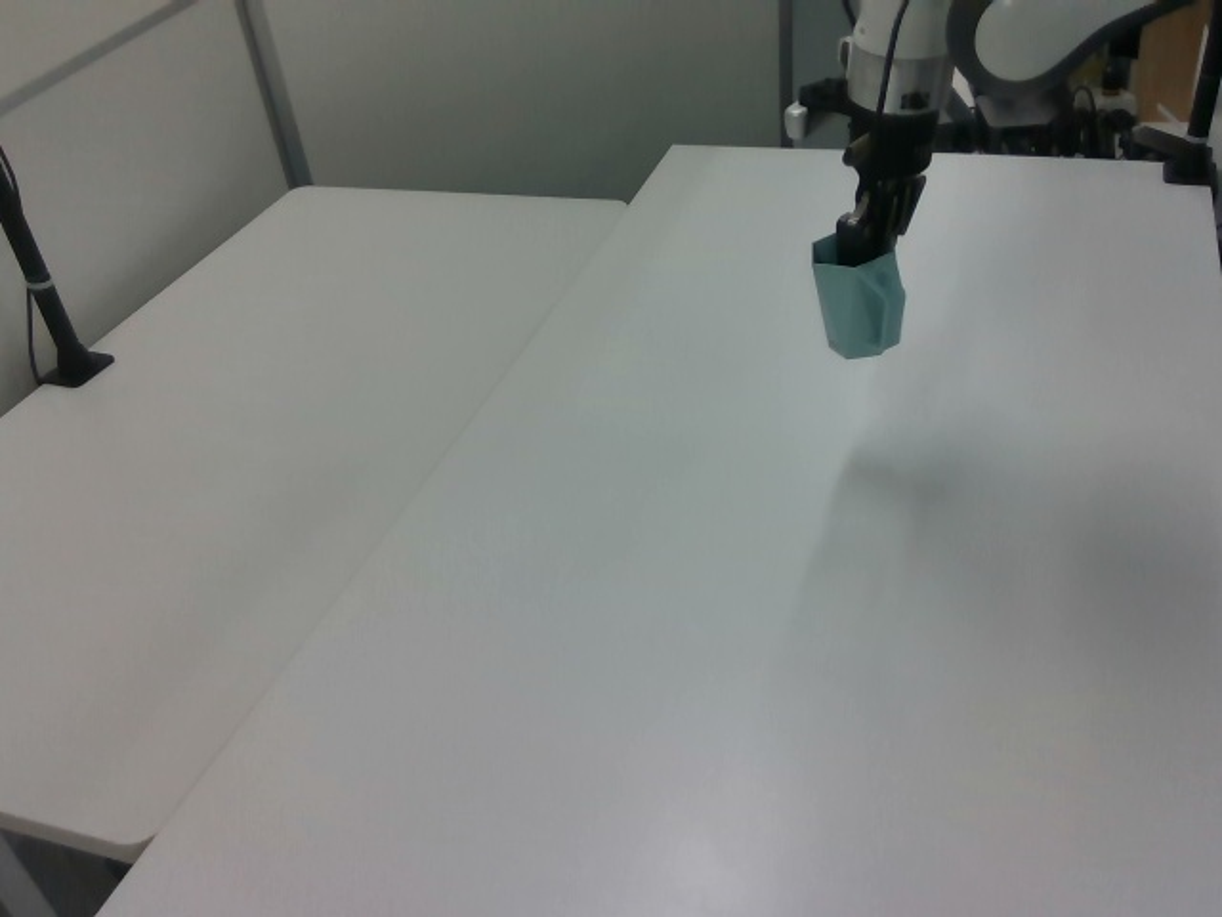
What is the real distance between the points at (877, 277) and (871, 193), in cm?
10.4
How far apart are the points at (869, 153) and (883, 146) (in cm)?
1.5
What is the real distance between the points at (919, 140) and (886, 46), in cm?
9.3
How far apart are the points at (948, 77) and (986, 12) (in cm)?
14.0
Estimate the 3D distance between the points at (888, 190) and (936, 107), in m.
0.089
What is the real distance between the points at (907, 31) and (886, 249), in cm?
22.6
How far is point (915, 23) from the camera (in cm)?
94.1
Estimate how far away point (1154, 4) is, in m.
0.820
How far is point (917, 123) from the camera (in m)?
1.012
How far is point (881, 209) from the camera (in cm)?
106.3
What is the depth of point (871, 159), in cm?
102.8
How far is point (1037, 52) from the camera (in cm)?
84.3
